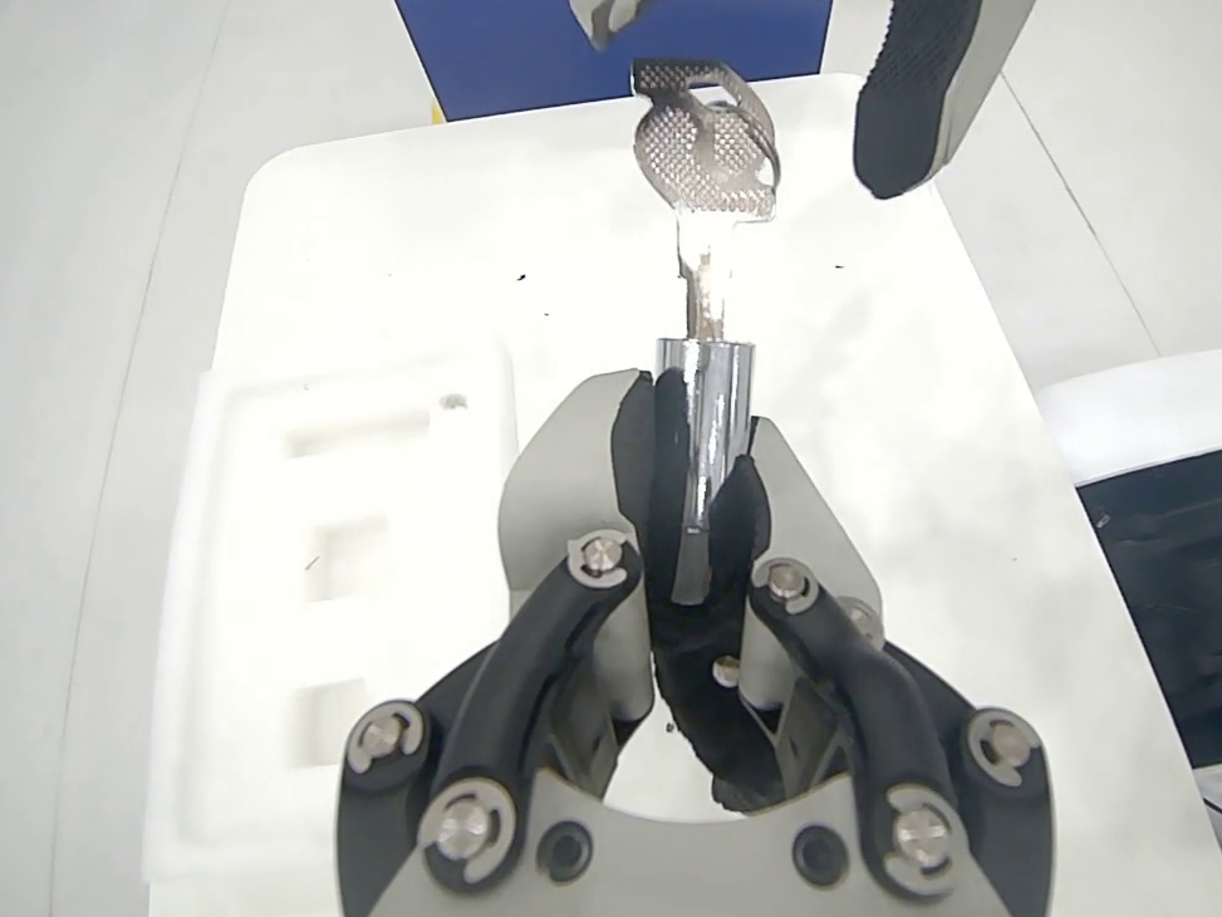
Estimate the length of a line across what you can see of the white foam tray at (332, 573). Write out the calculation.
Physical span ~ 28.5 cm
Edge pixels: (317, 863), (348, 373)
Apparent span = sqrt((348 - 317)**2 + (863 - 373)**2) = 491 px
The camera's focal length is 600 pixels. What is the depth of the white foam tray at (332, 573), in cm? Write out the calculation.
Distance = focal length * physical span / apparent span = 600 * 28.5 / 491 = 34.8 cm
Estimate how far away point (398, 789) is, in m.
0.065
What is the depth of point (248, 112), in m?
1.421
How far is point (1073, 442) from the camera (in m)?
0.703
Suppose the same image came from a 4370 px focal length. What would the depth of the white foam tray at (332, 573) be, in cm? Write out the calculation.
Distance = focal length * physical span / apparent span = 4370 * 28.5 / 491 = 253.7 cm
